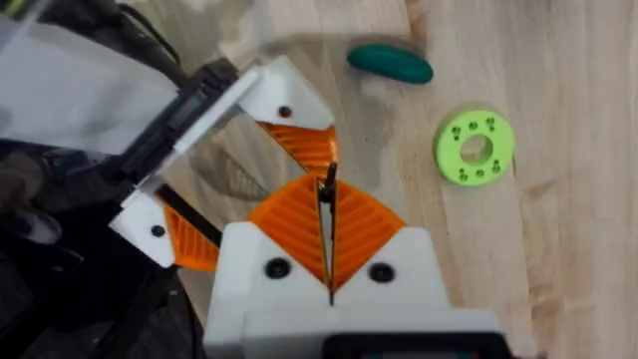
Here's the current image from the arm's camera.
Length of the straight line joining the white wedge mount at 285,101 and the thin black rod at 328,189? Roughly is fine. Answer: 0.08 m
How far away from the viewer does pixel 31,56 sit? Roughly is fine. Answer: 0.14 m
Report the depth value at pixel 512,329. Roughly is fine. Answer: 0.52 m
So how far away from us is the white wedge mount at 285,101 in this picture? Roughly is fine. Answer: 0.23 m
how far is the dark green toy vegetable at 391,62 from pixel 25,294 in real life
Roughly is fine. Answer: 1.76 m
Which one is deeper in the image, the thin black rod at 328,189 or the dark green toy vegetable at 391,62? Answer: the dark green toy vegetable
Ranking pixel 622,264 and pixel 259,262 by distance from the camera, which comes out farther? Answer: pixel 622,264
